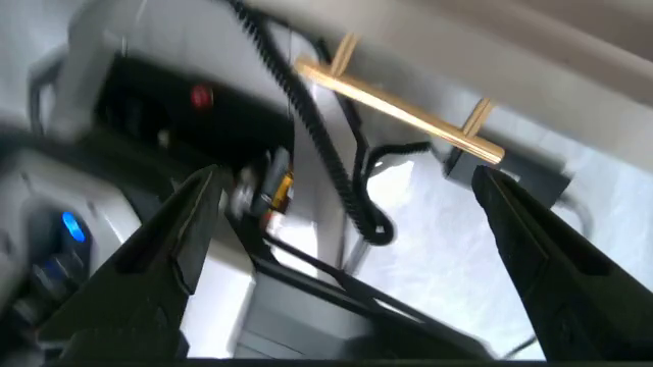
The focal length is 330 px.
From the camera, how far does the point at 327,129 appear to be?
40.0 centimetres

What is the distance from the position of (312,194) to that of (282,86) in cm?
14.5

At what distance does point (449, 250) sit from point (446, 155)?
0.24 metres

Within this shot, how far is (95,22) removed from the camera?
0.40 metres

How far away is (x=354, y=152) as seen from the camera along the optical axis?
0.42 metres

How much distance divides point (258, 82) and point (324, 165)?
130 mm

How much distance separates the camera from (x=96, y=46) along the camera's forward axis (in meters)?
0.40

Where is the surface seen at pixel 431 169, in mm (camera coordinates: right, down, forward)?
(213, -25, 665)

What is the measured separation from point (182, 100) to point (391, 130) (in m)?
0.37

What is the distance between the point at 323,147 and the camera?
39.6cm

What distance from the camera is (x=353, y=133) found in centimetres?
41.0

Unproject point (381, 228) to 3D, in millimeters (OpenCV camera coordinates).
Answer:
(83, 68, 489)

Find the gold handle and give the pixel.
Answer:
(398, 100)

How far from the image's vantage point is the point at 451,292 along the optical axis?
2.672 feet

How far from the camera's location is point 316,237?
0.47 metres

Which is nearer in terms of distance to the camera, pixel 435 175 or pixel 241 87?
pixel 241 87

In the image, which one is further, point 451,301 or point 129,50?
point 451,301
